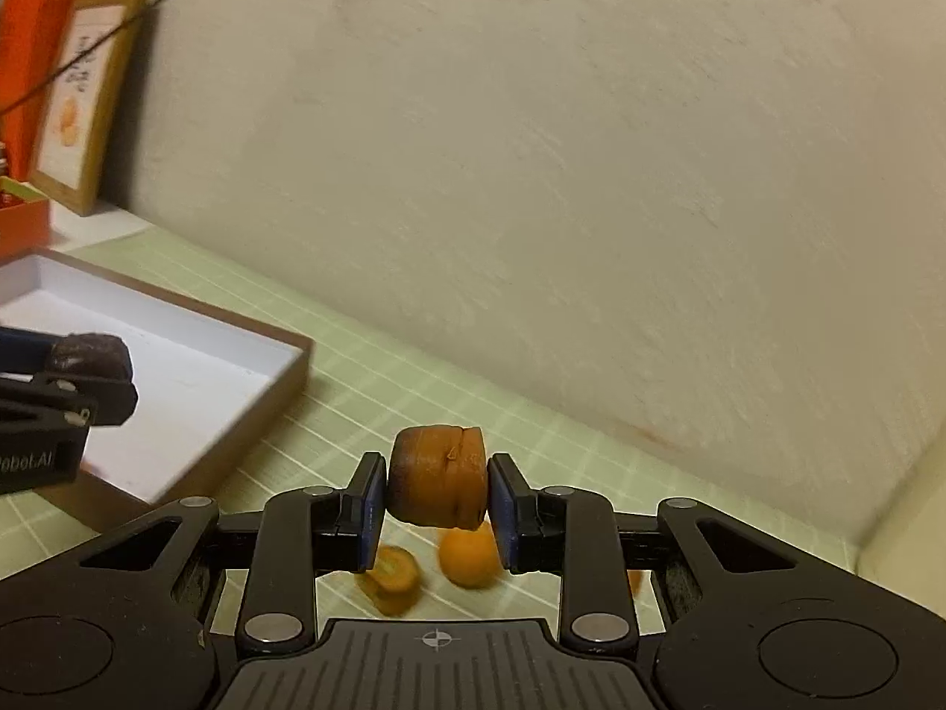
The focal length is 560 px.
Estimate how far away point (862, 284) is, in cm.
36.2
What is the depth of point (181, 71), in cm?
63.4
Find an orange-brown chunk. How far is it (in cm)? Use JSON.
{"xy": [438, 476], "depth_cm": 13.2}
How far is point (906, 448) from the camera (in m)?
0.365
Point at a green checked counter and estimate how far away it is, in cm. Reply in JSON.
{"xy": [587, 452], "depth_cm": 44.8}
